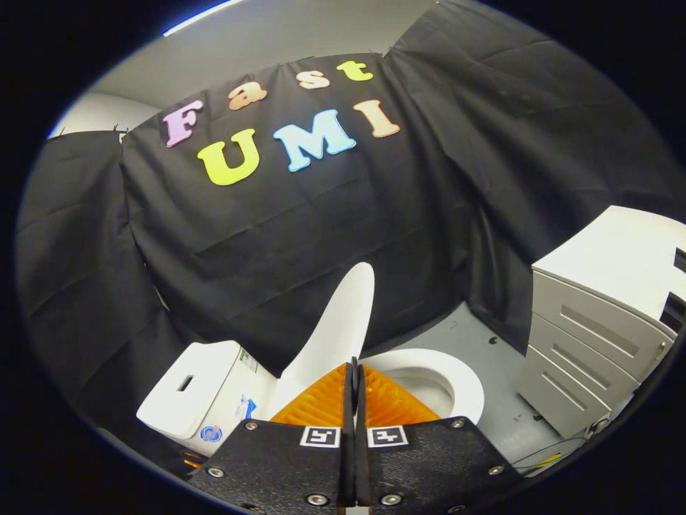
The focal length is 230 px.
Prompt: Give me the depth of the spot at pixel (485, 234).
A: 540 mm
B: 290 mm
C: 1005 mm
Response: C

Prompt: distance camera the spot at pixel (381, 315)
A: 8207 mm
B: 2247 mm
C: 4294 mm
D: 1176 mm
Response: D

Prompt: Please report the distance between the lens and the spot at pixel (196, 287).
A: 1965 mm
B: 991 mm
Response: B

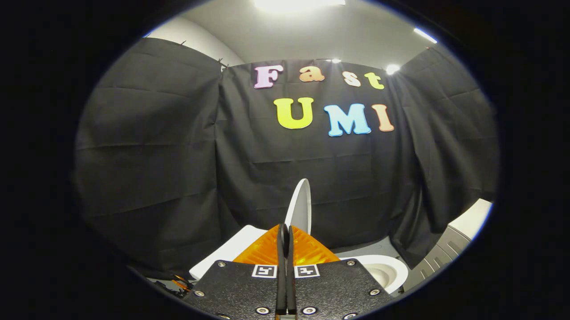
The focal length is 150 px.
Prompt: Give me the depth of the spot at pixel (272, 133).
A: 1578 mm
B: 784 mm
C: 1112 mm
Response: C

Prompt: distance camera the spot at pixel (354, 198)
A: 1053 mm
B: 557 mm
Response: A

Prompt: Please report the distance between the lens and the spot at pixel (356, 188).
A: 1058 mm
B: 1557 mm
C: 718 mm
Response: A

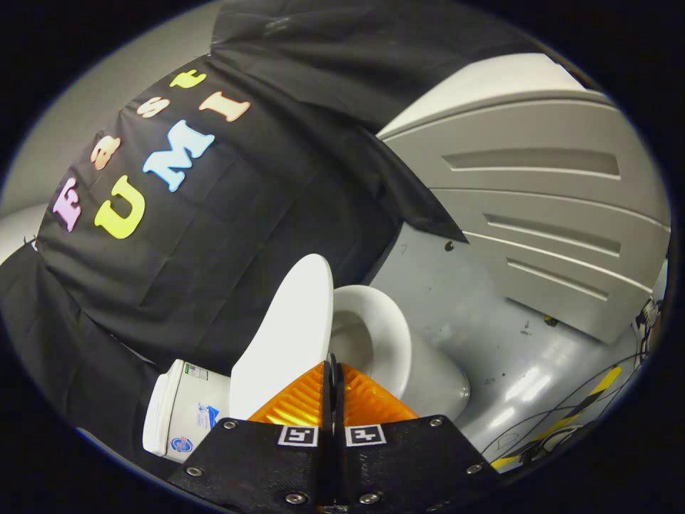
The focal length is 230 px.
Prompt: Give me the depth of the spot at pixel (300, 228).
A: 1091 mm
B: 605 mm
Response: A

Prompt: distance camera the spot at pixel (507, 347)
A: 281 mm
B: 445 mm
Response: B

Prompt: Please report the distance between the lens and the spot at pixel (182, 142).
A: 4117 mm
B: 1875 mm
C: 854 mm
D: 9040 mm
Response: C

